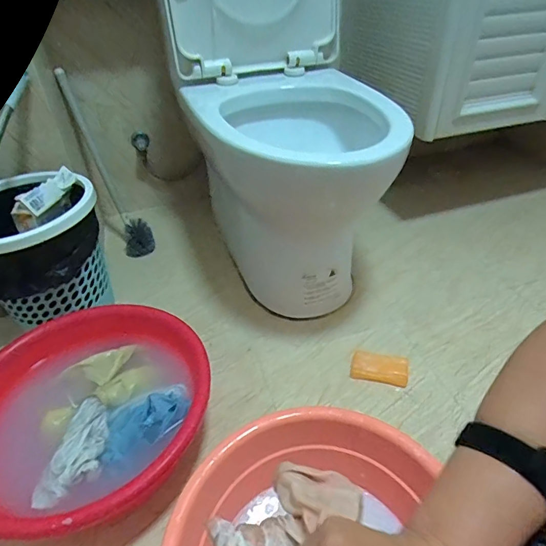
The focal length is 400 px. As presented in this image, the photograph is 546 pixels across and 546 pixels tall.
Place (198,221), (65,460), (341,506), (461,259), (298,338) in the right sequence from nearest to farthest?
(341,506) < (65,460) < (298,338) < (461,259) < (198,221)

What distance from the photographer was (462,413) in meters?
0.67

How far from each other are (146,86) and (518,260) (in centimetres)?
105.0

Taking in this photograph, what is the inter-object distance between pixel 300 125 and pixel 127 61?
1.596ft

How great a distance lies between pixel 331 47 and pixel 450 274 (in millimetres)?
574

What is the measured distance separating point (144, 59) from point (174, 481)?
37.34 inches

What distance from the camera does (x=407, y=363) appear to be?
753 mm

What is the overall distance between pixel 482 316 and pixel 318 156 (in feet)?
1.63

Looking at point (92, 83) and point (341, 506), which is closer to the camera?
point (341, 506)

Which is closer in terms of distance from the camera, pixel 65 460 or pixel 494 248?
pixel 65 460

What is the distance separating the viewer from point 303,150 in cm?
92.8

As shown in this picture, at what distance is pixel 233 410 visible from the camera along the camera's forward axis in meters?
0.70

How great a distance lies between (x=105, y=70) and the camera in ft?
3.38

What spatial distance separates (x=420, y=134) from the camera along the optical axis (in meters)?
1.05

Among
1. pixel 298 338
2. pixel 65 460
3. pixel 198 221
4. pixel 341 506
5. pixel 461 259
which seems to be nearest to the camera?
pixel 341 506

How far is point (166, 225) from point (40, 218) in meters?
0.41

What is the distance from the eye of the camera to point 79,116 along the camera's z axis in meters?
1.01

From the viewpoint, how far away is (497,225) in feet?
3.60

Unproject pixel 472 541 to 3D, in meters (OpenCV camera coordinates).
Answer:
(0.123, 0.165, 0.249)

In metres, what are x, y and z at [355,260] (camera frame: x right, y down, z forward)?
(0.207, -0.030, 1.012)

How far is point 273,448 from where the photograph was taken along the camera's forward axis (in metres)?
0.53

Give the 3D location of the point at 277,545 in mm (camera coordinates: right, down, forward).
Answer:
(4, 200, 297)

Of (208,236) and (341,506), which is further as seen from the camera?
(208,236)
